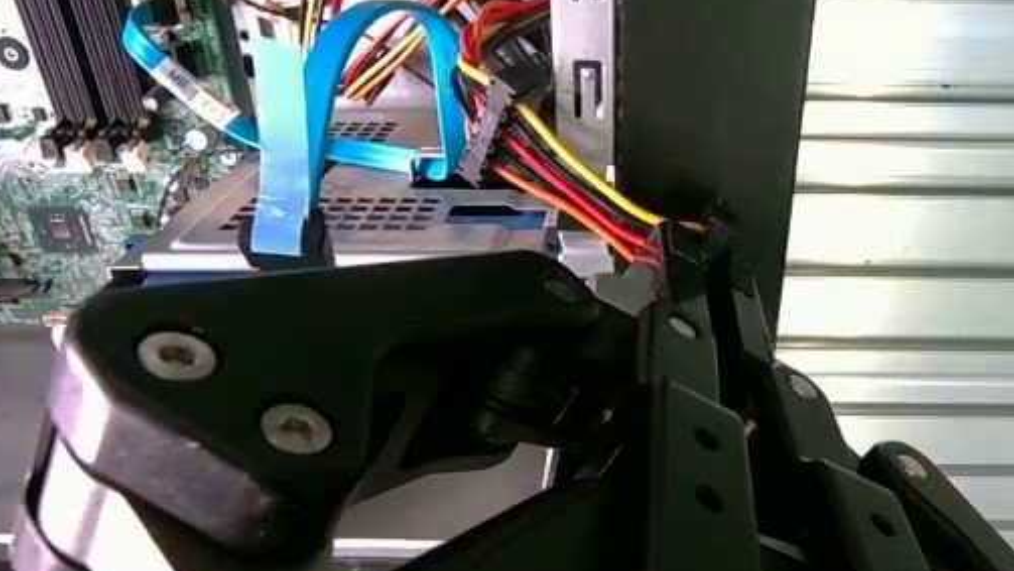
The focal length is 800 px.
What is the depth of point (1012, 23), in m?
0.31
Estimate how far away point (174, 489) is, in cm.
6.6
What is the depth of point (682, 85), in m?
0.15
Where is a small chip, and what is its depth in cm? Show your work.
Position in the image: (63, 231)
Edge pixels: (35, 230), (89, 230)
Size in pixels = 89 - 35 = 54 px
True size ≈ 2.3 cm
Distance from the camera = focal length * true size / size in pixels = 800 * 2.3 / 54 = 34.1 cm
